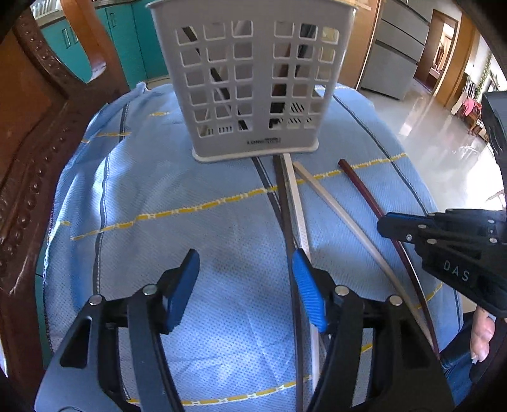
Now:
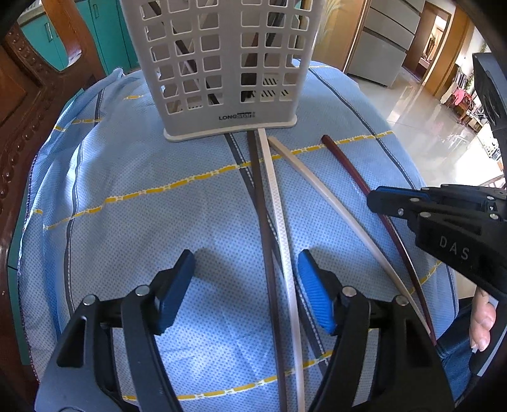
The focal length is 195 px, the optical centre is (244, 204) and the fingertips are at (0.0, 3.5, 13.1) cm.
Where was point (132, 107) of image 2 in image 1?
[159, 124]
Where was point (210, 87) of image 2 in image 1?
[241, 114]
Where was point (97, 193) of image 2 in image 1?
[127, 209]
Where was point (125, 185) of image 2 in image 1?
[157, 203]
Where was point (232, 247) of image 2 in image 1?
[261, 266]
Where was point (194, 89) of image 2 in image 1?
[225, 115]
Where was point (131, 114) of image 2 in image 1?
[158, 132]
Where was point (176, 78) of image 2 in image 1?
[209, 104]
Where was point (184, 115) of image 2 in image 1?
[215, 138]
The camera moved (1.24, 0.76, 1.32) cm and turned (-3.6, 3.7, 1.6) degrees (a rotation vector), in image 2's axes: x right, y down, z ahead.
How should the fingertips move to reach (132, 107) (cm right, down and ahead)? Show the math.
In image 1: (159, 124)
Lens distortion: too large to triangulate
Estimated depth ≈ 18.7 cm
Right of the camera ≈ -13.7 cm
Down from the camera ≈ -11.8 cm
Offset = (right, down, depth) − fingertips = (-13.7, -11.8, 18.7) − (0.0, 3.5, 13.1) = (-13.7, -15.3, 5.6) cm
Would closing now pinch that exact spot? no
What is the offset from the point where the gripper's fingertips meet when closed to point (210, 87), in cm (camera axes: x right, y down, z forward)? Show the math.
In image 1: (241, 114)
Lens distortion: too large to triangulate
Estimated depth ≈ 13.3 cm
Right of the camera ≈ -2.7 cm
Down from the camera ≈ -9.2 cm
Offset = (right, down, depth) − fingertips = (-2.7, -9.2, 13.3) − (0.0, 3.5, 13.1) = (-2.7, -12.7, 0.2) cm
Would closing now pinch that exact spot? no
